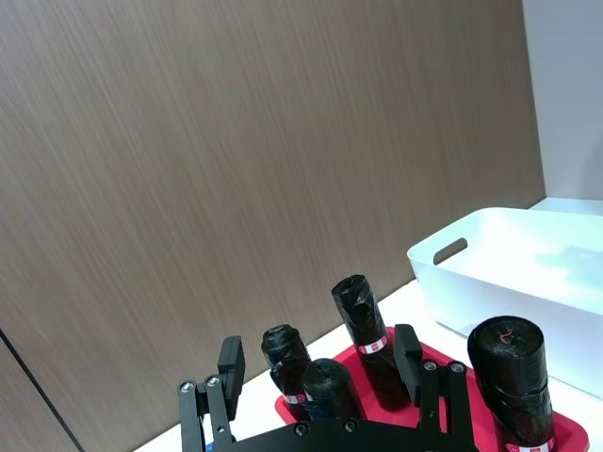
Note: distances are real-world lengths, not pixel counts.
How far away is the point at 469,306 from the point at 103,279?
466mm

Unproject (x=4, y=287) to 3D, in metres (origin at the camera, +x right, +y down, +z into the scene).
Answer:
(-0.342, 0.076, 0.420)

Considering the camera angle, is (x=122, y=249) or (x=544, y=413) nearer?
(x=544, y=413)

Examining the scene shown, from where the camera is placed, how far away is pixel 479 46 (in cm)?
69.4

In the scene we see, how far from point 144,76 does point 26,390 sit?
406mm

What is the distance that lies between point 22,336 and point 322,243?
0.413 meters

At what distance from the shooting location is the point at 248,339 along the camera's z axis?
0.564 meters

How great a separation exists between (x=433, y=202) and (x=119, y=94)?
1.788 ft

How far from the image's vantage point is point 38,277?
1.423 ft

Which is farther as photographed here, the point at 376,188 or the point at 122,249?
the point at 376,188

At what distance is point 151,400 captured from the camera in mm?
508

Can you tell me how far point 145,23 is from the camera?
0.452 metres

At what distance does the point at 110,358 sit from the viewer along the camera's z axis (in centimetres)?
47.9

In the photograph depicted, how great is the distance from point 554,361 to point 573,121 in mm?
546

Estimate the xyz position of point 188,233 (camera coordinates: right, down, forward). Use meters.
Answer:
(-0.156, 0.016, 0.506)

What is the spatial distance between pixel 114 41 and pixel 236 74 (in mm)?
152

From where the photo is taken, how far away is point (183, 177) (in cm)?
49.4

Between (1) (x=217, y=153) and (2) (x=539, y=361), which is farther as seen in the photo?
(1) (x=217, y=153)

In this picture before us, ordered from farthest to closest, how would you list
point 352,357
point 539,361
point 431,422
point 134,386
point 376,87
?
point 376,87 > point 134,386 > point 352,357 > point 539,361 > point 431,422

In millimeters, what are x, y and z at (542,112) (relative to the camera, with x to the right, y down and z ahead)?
(502, -229, 772)

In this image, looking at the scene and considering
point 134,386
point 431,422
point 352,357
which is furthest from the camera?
point 134,386

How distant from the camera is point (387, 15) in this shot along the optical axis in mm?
599

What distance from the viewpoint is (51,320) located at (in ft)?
1.457
